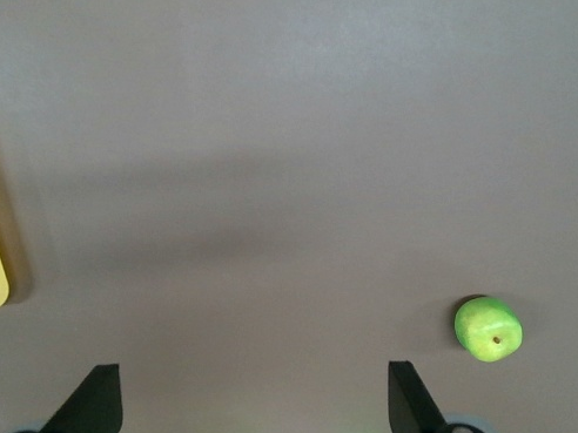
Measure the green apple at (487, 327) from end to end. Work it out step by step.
Real size ≈ 7.6 cm
Edge pixels: (467, 349), (508, 307)
Apparent size = √((508 - 467)² + (349 - 307)²) = 59 px
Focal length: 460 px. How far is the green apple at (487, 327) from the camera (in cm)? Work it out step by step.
Depth = focal length · real size / apparent size = 460 · 7.6 / 59 = 59.3 cm
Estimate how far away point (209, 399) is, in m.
0.684
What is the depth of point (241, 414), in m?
0.690
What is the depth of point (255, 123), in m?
0.579
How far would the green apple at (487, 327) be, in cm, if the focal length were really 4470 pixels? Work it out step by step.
Depth = focal length · real size / apparent size = 4470 · 7.6 / 59 = 575.8 cm
